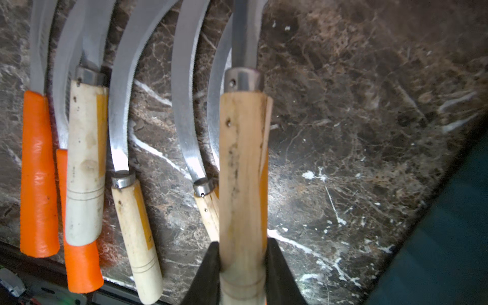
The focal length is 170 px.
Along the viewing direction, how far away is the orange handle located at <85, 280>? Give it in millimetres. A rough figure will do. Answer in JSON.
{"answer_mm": 175}
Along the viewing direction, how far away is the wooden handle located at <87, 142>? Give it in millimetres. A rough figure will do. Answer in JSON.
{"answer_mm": 125}
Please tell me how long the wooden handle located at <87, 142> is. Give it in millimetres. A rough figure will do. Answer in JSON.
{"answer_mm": 125}
